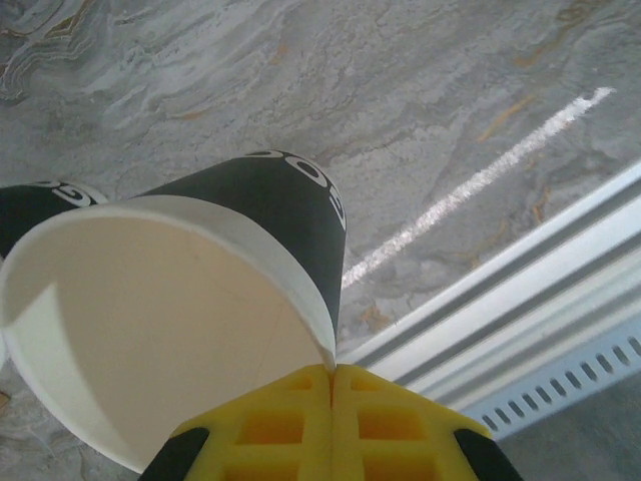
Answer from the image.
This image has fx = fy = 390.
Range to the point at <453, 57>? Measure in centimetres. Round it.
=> 20 centimeters
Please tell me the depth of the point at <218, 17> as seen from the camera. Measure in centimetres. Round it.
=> 21 centimeters
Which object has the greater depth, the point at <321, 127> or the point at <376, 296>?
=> the point at <376, 296>
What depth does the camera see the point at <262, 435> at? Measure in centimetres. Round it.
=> 7 centimeters
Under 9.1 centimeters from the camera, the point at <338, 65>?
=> no
